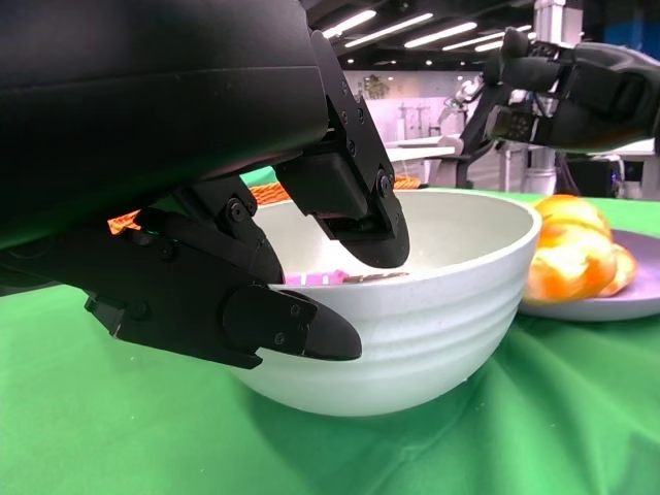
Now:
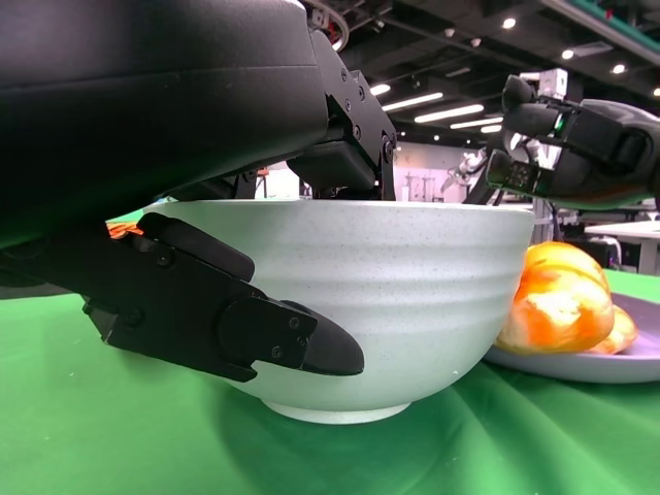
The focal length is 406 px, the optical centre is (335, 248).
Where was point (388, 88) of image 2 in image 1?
[373, 13]
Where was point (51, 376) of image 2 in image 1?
[115, 361]
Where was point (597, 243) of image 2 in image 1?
[599, 161]
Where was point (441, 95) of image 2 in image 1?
[431, 15]
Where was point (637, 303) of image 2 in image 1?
[638, 239]
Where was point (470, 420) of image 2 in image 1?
[493, 368]
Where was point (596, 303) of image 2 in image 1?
[601, 253]
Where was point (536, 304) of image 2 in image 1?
[547, 260]
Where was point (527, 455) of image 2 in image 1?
[543, 393]
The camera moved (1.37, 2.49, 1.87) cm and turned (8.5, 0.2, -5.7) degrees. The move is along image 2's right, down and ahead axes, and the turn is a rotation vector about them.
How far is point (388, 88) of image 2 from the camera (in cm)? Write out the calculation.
Same point in image 1: (373, 13)
Lens distortion: small
Without the rotation = (373, 13) rotated by (-8.5, -0.2, 5.7) degrees = (388, 92)
Disparity in y = 92 - 88 = 4 px, too small to triangulate
Estimated depth ≈ 651.4 cm
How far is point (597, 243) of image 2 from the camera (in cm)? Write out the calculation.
Same point in image 1: (599, 161)
Lens distortion: small
Without the rotation = (599, 161) rotated by (-8.5, -0.2, 5.7) degrees = (597, 248)
Disparity in y = 248 - 243 = 5 px, too small to triangulate
Estimated depth ≈ 278.7 cm
